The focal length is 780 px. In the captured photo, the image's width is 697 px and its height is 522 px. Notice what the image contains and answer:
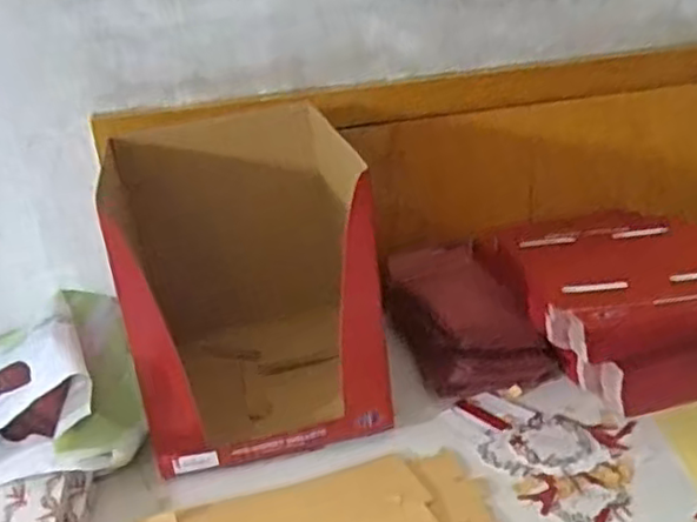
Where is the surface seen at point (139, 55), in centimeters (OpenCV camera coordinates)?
(-21.0, -20.6, 78.8)

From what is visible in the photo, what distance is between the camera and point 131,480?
66.4 cm

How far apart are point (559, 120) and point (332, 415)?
0.423 m

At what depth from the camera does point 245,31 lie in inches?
31.70

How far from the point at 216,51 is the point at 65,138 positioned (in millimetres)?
178

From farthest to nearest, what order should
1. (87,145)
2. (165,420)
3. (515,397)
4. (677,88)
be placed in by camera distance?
(677,88), (87,145), (515,397), (165,420)

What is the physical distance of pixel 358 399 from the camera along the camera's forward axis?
66.1 cm

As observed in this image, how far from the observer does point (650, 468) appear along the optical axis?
621 mm

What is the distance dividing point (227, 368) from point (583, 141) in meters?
0.470

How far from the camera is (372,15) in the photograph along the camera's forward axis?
2.694ft

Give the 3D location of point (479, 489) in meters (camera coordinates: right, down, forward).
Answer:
(0.103, 0.180, 0.615)

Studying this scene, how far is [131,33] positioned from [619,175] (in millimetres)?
575

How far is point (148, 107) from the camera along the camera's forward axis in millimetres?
801

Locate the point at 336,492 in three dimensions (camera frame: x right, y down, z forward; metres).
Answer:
(-0.010, 0.181, 0.613)

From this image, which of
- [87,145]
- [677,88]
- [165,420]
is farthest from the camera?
[677,88]

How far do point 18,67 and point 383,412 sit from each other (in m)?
0.491

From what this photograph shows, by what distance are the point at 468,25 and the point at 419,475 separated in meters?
0.485

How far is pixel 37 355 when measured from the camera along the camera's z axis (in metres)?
0.617

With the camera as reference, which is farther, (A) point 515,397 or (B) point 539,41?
(B) point 539,41

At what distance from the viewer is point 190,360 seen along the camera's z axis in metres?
0.802

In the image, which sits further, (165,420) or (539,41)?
(539,41)

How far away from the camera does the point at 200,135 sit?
0.777 meters
